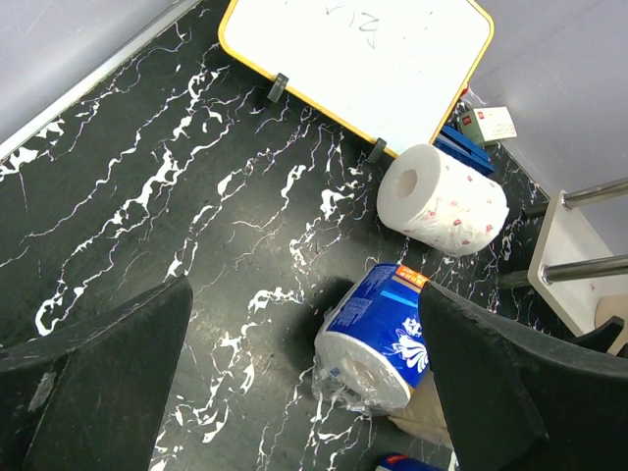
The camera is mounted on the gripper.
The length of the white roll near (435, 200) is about 6 inches.
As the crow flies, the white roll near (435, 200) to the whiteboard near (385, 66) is 7 inches.
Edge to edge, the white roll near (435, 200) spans 4 inches.
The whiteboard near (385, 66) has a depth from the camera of 18 inches.
